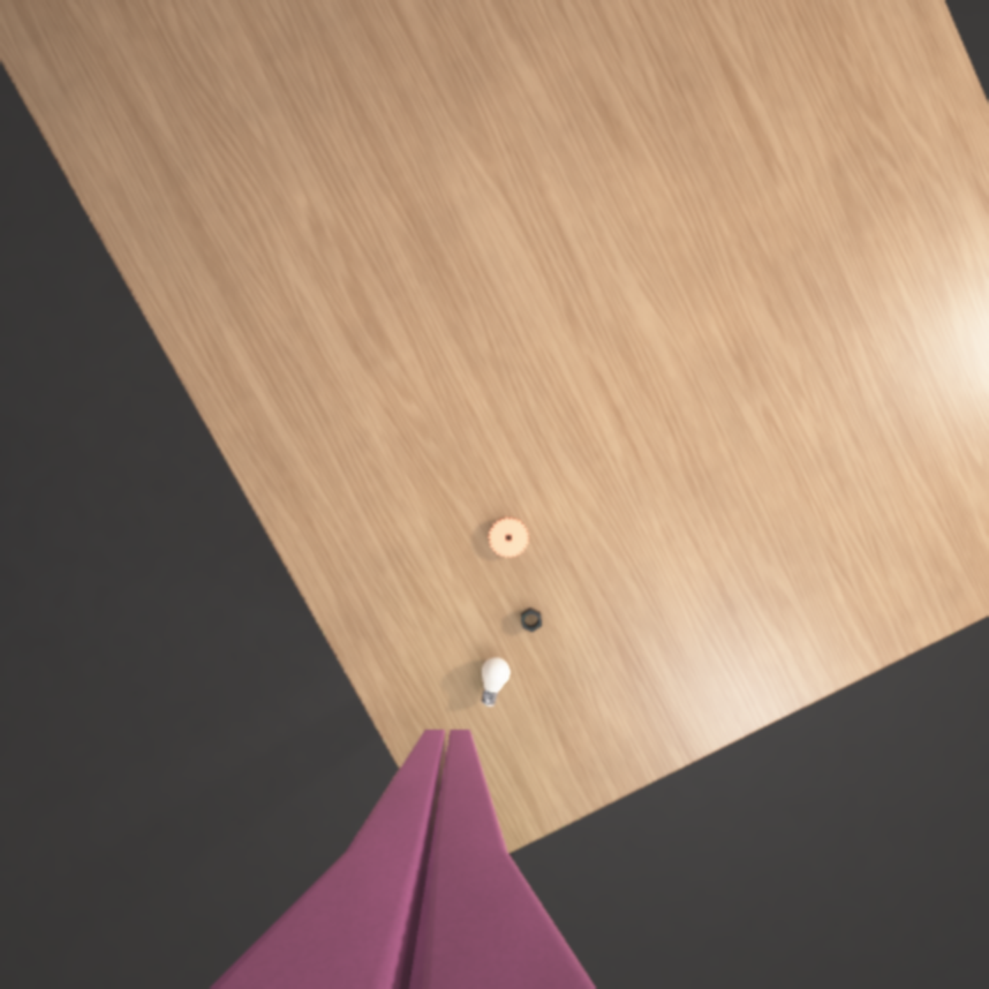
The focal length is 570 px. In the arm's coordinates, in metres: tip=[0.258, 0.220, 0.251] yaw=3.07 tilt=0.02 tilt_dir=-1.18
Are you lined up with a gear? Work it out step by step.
Gear: pixel (505, 544)
Where the gripper would land: (477, 548)
Gap right in the image: about 0.022 m
Gap up in the image: about 0.005 m
Image right, in the arm's axes = (cos(yaw), sin(yaw)) = (cos(3.07), sin(3.07)) = (-0.997, 0.072)
Image up, in the arm's axes = (-sin(yaw), cos(yaw)) = (-0.072, -0.997)
Move = gap right * image right + gap up * image up = 0.022 * (-0.997, 0.072) + 0.005 * (-0.072, -0.997) = (-0.022, -0.003) m
New position = tip + move = (0.258, 0.220) + (-0.022, -0.003) = (0.236, 0.217) m
Distance to move = sqrt((-0.022)^2 + (-0.003)^2) = 0.022 m
Lined up (within 0.02 m)? 0.022 >= 0.02, so no
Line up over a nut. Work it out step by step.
Nut: pixel (536, 626)
Where the gripper would land: (477, 548)
Gap right in the image: about 0.045 m
Gap up in the image: about -0.060 m
Image right, in the arm's axes = (cos(yaw), sin(yaw)) = (cos(3.07), sin(3.07)) = (-0.997, 0.072)
Image up, in the arm's axes = (-sin(yaw), cos(yaw)) = (-0.072, -0.997)
Move = gap right * image right + gap up * image up = 0.045 * (-0.997, 0.072) + (-0.060) * (-0.072, -0.997) = (-0.041, 0.063) m
New position = tip + move = (0.258, 0.220) + (-0.041, 0.063) = (0.217, 0.283) m
Distance to move = sqrt((-0.041)^2 + 0.063^2) = 0.075 m
Lined up to begin with (within 0.02 m)? 0.075 >= 0.02, so no
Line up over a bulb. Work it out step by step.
Bulb: pixel (493, 679)
Where the gripper would land: (477, 548)
Gap right in the image: about 0.013 m
Gap up in the image: about -0.097 m
Image right, in the arm's axes = (cos(yaw), sin(yaw)) = (cos(3.07), sin(3.07)) = (-0.997, 0.072)
Image up, in the arm's axes = (-sin(yaw), cos(yaw)) = (-0.072, -0.997)
Move = gap right * image right + gap up * image up = 0.013 * (-0.997, 0.072) + (-0.097) * (-0.072, -0.997) = (-0.006, 0.098) m
New position = tip + move = (0.258, 0.220) + (-0.006, 0.098) = (0.252, 0.318) m
Distance to move = sqrt((-0.006)^2 + 0.098^2) = 0.098 m
Lined up to begin with (within 0.02 m)? 0.098 >= 0.02, so no
